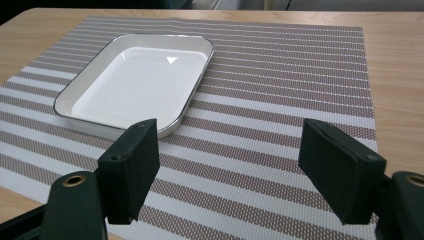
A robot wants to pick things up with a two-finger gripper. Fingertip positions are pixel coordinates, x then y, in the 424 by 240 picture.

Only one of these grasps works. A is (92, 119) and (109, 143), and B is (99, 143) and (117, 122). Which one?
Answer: B

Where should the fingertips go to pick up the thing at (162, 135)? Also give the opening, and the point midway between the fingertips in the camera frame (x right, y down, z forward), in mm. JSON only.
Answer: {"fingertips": [[88, 149], [111, 114]], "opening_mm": 43, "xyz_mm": [-112, 11, 219]}

